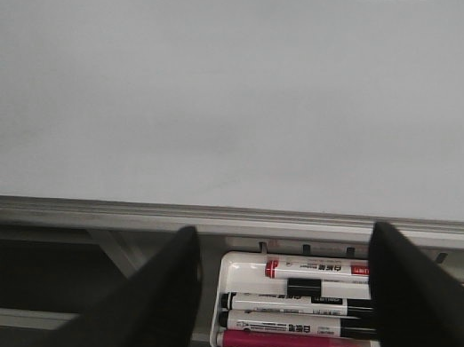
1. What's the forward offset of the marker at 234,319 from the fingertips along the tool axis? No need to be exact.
Around 21 cm forward.
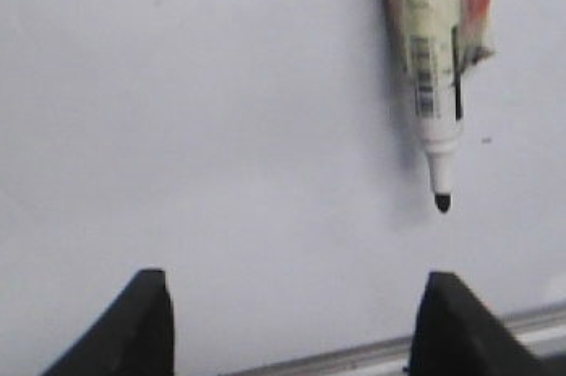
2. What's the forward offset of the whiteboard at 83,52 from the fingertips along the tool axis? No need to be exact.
Around 13 cm forward.
